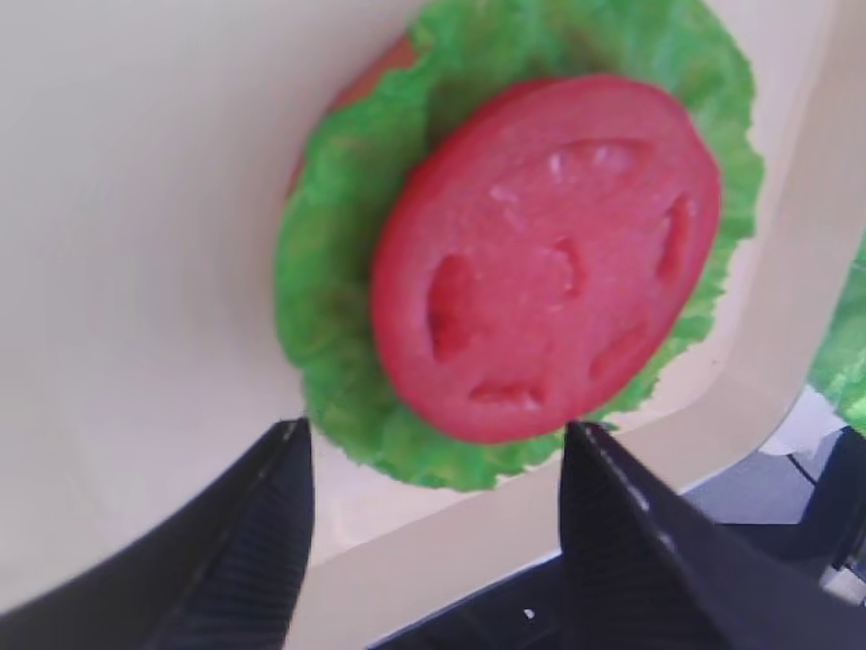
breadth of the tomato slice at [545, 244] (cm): 7.7
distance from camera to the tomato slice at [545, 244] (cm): 12.7
